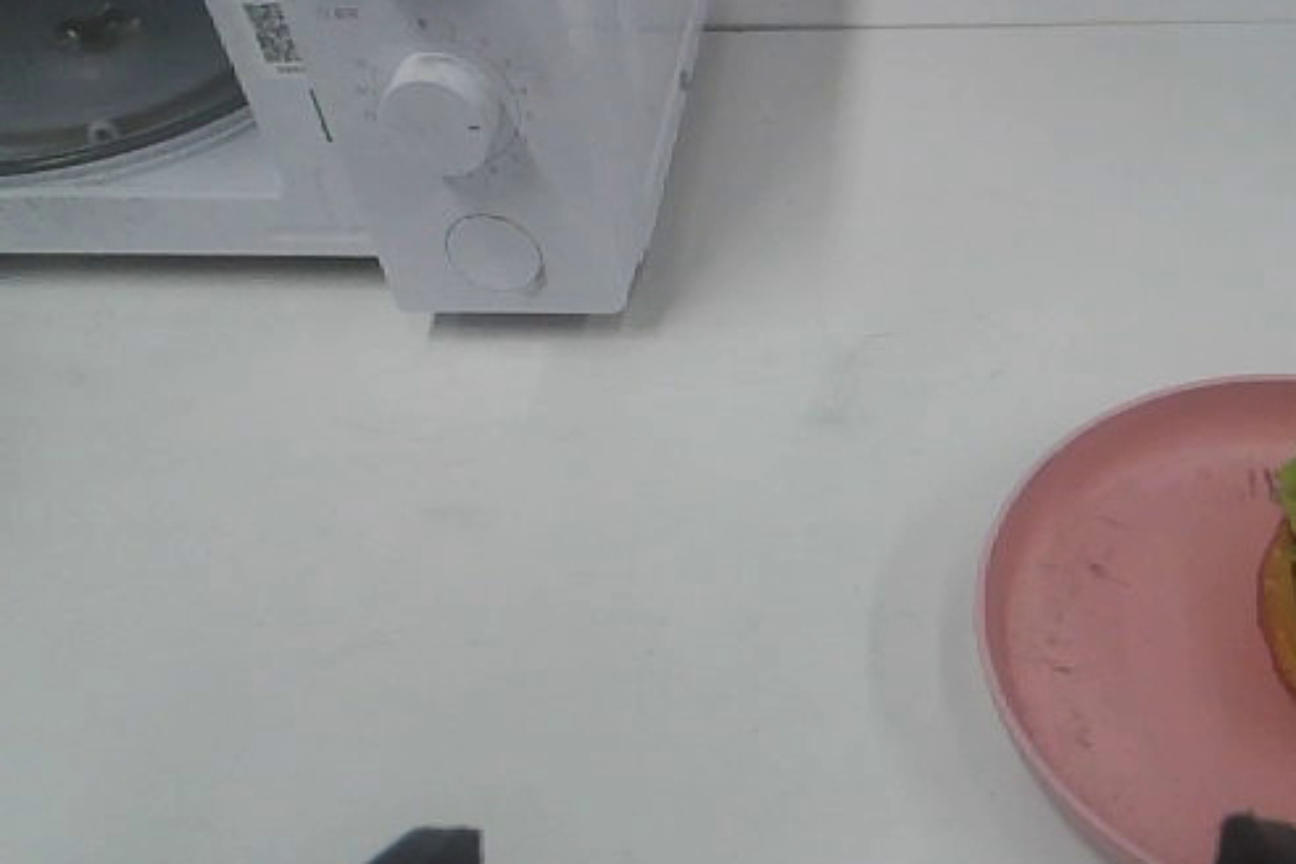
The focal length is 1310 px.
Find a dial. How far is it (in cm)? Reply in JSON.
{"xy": [441, 101], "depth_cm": 42.8}
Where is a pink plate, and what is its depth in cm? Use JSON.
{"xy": [1144, 707], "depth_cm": 40.5}
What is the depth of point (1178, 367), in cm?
51.3
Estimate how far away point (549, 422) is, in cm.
50.3
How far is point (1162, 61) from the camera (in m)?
0.659
